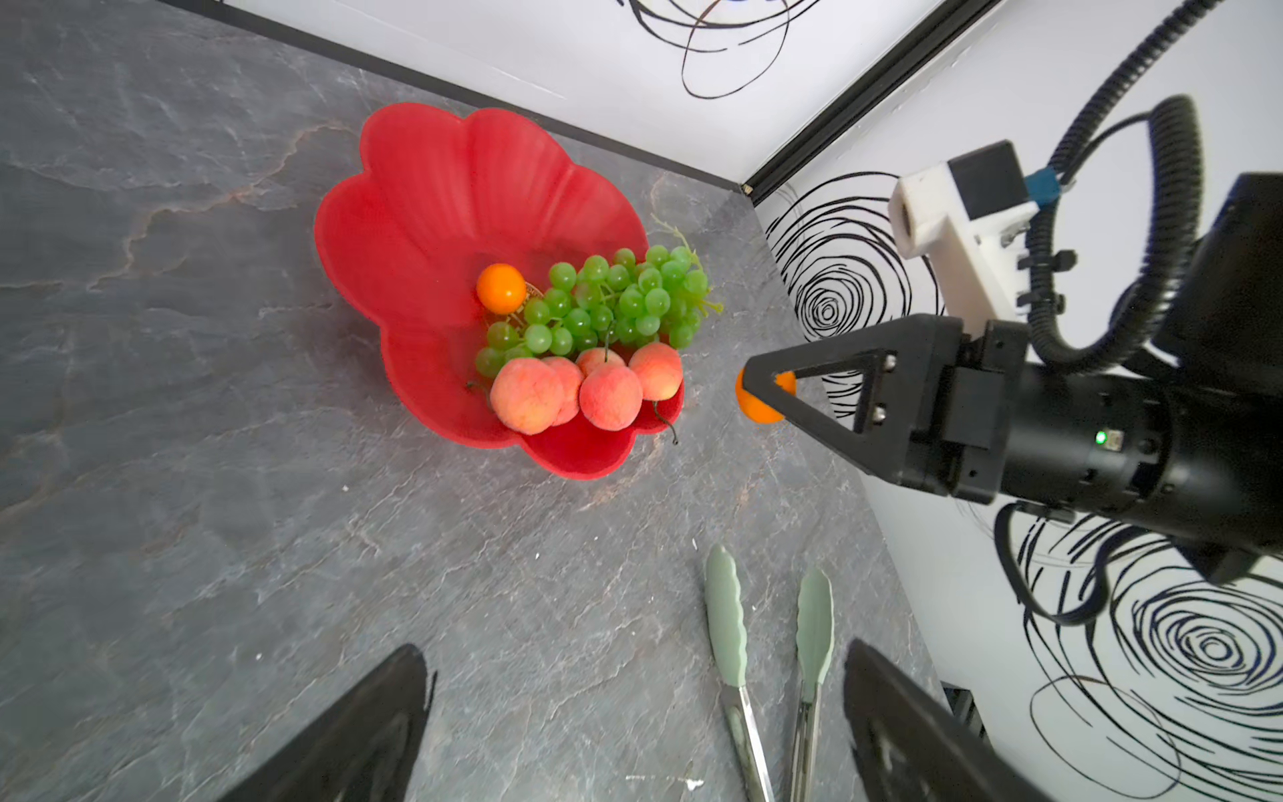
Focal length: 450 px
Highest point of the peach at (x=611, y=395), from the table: 0.07 m
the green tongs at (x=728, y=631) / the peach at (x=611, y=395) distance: 0.19 m
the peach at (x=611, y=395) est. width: 0.04 m
